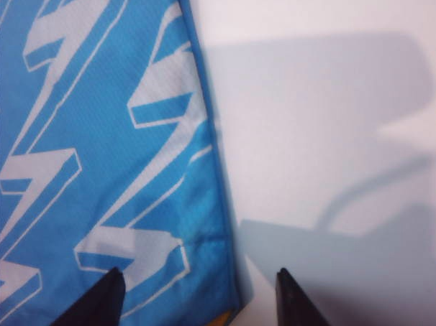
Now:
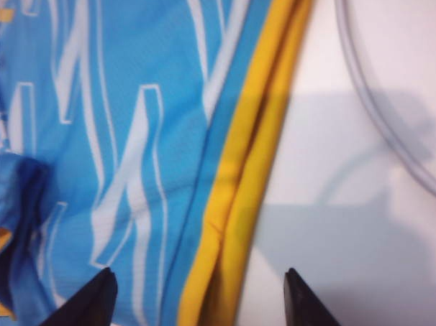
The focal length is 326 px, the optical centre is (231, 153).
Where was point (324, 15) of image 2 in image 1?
out of view
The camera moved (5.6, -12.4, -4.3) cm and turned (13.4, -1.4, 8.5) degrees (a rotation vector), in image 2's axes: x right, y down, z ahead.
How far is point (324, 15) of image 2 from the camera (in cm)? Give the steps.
In image 1: out of view, so can't triangulate
Depth ≈ 12.6 cm
